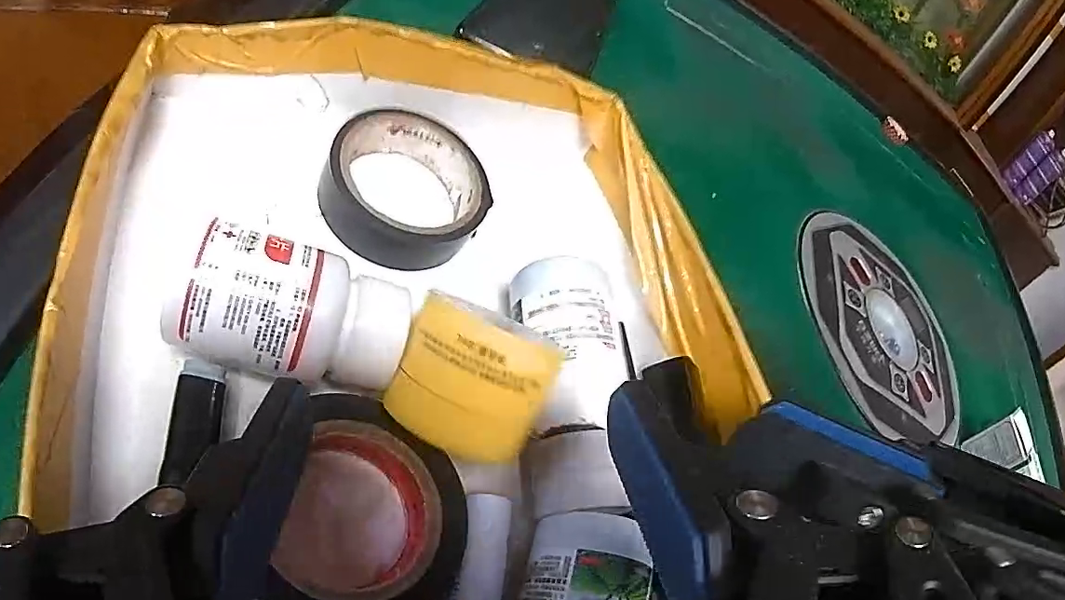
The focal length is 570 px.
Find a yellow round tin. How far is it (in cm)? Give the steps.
Pixel: (472, 375)
Opposite edges: (402, 353), (539, 414)
Size in pixels = √((539 - 402)² + (414 - 353)²) = 150 px
Actual size ≈ 3.9 cm
Depth = focal length · actual size / size in pixels = 570 · 3.9 / 150 = 14.8 cm
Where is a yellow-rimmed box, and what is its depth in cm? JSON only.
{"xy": [692, 285], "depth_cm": 18.2}
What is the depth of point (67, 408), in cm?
10.3
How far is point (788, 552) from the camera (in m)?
0.060
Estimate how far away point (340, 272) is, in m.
0.139
